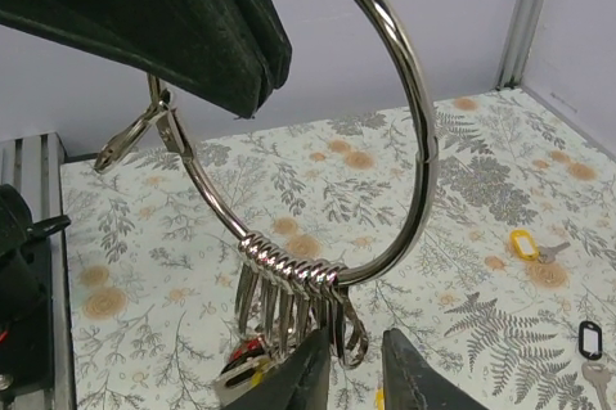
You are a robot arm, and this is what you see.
**Question:** Advance the TCP 2 inches along its approach direction: would it remain short of the keys? Answer in JSON.
**Answer:** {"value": true}

**Question:** Tell me whether the black key is left or right of the end effector. Answer in JSON.
**Answer:** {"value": "right"}

**Question:** From the wrist camera, does the keys show up left or right of the gripper? Answer in JSON.
**Answer:** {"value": "right"}

**Question:** Compute the depth of the black key in camera coordinates. Report lengths in inches. Answer in JSON.
**Answer:** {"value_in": 18.9}

